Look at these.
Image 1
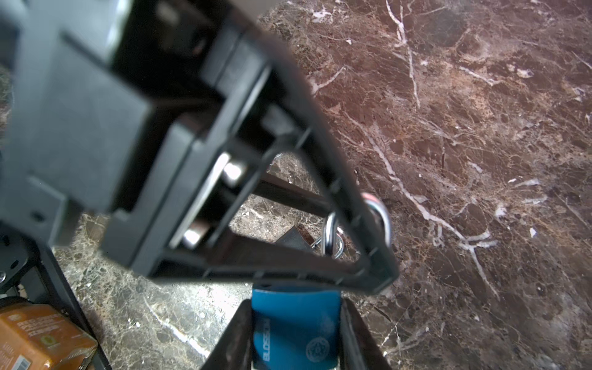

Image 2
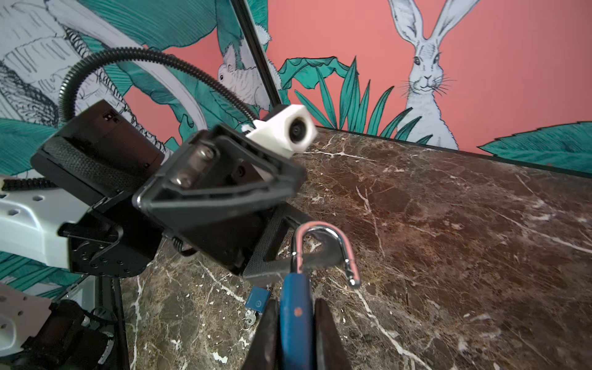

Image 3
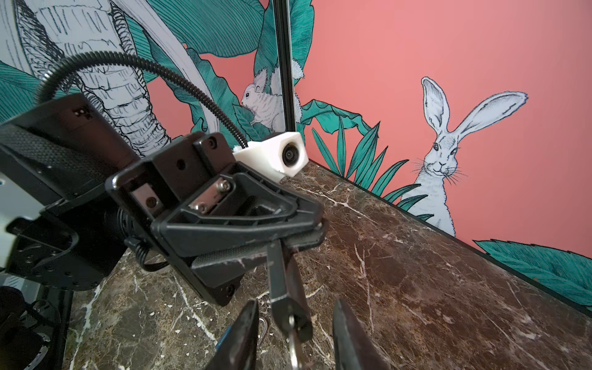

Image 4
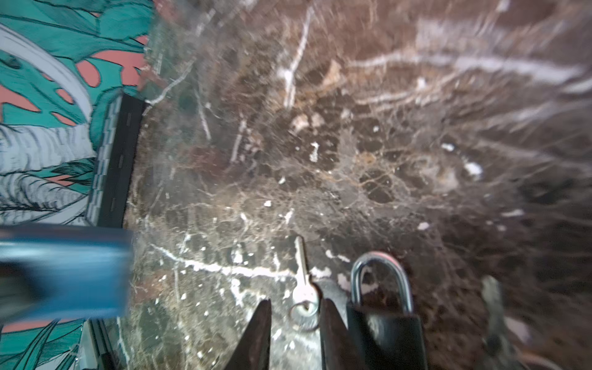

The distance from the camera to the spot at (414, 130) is 10.1 centimeters.
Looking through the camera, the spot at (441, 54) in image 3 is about 39.8 centimeters away.
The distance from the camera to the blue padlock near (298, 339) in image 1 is 7.6 centimeters.
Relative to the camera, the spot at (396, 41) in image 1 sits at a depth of 27.6 centimeters.
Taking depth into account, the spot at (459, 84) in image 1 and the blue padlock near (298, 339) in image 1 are 31.4 centimeters apart.
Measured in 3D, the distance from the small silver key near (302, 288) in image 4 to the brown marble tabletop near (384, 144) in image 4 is 9.1 centimeters.
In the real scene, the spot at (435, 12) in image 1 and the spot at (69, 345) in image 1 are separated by 55.7 centimeters, point to point.
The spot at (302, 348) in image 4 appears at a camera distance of 12.2 centimeters.
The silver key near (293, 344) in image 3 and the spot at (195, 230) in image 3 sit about 6.5 centimeters from each other.
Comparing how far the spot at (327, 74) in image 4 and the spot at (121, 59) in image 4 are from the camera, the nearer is the spot at (327, 74) in image 4.
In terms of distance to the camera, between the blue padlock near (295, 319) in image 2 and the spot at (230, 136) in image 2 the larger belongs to the spot at (230, 136) in image 2.
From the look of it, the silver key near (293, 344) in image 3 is 8.0 centimeters from the camera.
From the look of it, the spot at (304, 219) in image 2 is 15.7 centimeters from the camera.
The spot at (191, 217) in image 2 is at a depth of 10.4 centimeters.
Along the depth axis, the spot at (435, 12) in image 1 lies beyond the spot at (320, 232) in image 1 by 6.0 centimeters.
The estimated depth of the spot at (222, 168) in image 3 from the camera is 14.4 centimeters.
